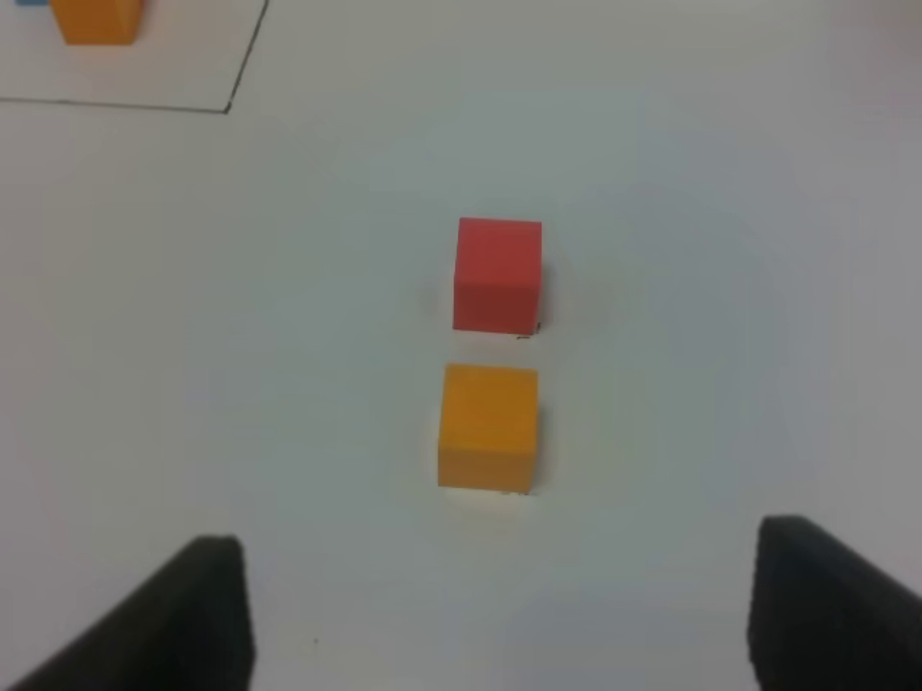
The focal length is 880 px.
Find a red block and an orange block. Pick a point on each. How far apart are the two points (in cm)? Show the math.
Red block: pixel (499, 274), depth ≈ 41.0 cm
Orange block: pixel (490, 428), depth ≈ 36.5 cm
Offset across the image ≈ 6.8 cm
Depth offset = 41.0 − 36.5 = 4.5 cm
Straight-line distance = √(offset across the image² + depth offset²) = √(6.8² + 4.5²) = 8.2 cm
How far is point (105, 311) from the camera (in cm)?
44.1
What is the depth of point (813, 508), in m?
0.393
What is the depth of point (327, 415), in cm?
41.2
